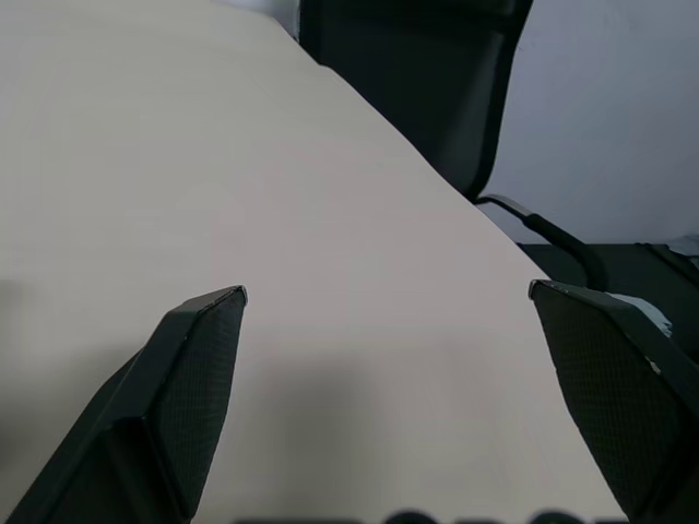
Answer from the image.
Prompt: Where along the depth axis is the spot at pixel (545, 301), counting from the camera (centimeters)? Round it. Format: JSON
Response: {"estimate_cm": 10}

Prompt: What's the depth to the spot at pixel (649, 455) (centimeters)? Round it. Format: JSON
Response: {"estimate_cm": 7}

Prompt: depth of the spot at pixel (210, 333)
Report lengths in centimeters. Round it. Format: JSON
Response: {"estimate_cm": 8}

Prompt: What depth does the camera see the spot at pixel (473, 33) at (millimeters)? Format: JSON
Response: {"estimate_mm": 811}

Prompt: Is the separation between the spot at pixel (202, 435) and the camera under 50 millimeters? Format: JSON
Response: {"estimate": false}

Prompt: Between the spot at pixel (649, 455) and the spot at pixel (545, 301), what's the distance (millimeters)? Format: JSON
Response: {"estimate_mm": 38}

